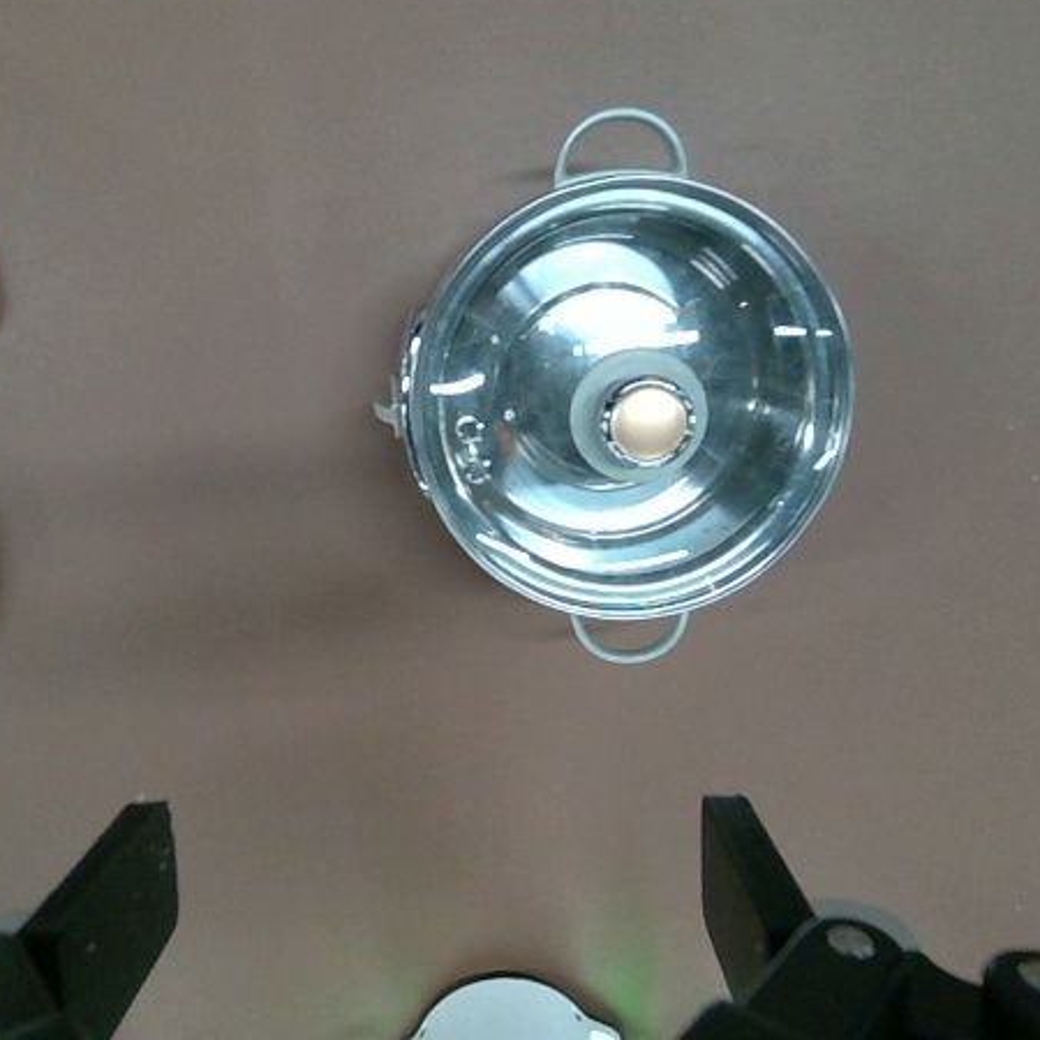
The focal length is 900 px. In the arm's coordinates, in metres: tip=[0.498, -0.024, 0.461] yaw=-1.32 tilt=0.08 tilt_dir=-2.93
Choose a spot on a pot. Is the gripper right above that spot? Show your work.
Pot: at (618, 410)
Spot straight below the gripper: (473, 480)
Gap right in the picture ~ 0.073 m
Gap up in the picture ~ 0.041 m
Picture right, in the arm's axes = (cos(yaw), sin(yaw)) = (cos(-1.32), sin(-1.32)) = (0.248, -0.969)
Picture up, in the arm's axes = (-sin(yaw), cos(yaw)) = (0.969, 0.248)
Move = gap right * picture right + gap up * picture up = 0.073 * (0.248, -0.969) + 0.041 * (0.969, 0.248) = (0.058, -0.061) m
Target = tip + move = (0.498, -0.024) + (0.058, -0.061) = (0.556, -0.085) m
Distance to move = sqrt(0.058**2 + (-0.061)**2) = 0.084 m
Lined up (within 0.02 m)? 0.084 >= 0.02, so no
